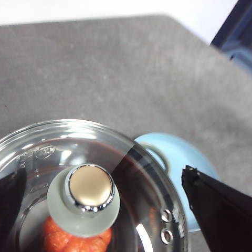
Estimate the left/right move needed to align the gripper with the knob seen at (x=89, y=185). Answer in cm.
1.4 cm to the left
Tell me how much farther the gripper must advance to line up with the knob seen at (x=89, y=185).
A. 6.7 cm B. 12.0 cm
A. 6.7 cm
